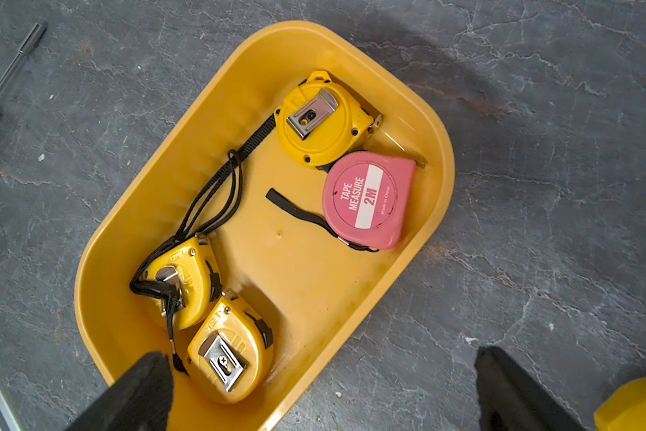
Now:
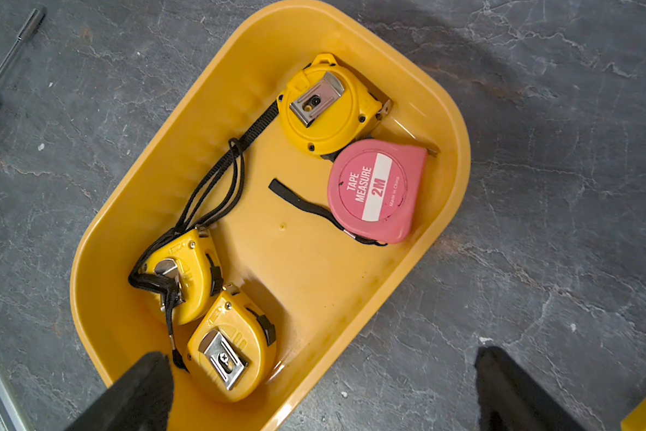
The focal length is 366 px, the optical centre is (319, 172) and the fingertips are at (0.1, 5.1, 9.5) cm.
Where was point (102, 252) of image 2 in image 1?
[104, 259]
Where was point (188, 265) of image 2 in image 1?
[188, 272]
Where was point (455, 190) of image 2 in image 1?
[440, 199]
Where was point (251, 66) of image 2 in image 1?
[249, 82]
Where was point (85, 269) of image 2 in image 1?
[88, 276]
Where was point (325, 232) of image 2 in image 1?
[320, 239]
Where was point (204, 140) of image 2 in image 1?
[204, 152]
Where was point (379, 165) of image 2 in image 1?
[371, 175]
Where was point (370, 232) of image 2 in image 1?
[362, 239]
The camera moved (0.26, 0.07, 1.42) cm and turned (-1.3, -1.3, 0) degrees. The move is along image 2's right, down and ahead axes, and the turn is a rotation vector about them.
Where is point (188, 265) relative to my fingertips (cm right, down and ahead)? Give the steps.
Same point in image 1: (188, 272)
Lens distortion: small
With the camera's turn undone = (188, 272) rotated by (1.3, 1.3, 0) degrees = (198, 262)
Disparity in x = 198 - 188 = 10 px
Pixels from centre = 198 - 319 = -121 px
Depth = (focal length · move right - pixels from centre · move ahead) / disparity = (366 · 0.26 - (-121) · 1.42) / 10 = (95.16 - (-171.82)) / 10 = 266.98 / 10 = 26.7 cm
Right of the camera ≈ -9.5 cm
Down from the camera ≈ 6.4 cm
Offset = (right, down, depth) - fingertips = (-9.5, 6.4, 26.7) - (0.1, 5.1, 9.5) = (-9.6, 1.3, 17.2) cm
Is that point where the fingertips would close? no
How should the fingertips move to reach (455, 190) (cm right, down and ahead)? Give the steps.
Same point in image 1: (440, 199)
Lens distortion: small
With the camera's turn undone = (440, 199) rotated by (1.3, 1.3, 0) degrees = (449, 191)
Disparity in x = 449 - 455 = -6 px, too small to triangulate
Depth ≈ 17.6 cm
Right of the camera = (x - centre x) · depth / focal length = (455 - 319) · 17.6 / 366 = 6.5 cm
Down from the camera = (y - centre y) · depth / focal length = (190 - 172) · 17.6 / 366 = 0.9 cm
Offset = (right, down, depth) - fingertips = (6.5, 0.9, 17.6) - (0.1, 5.1, 9.5) = (6.4, -4.2, 8.1) cm
Is that point where the fingertips would close? no
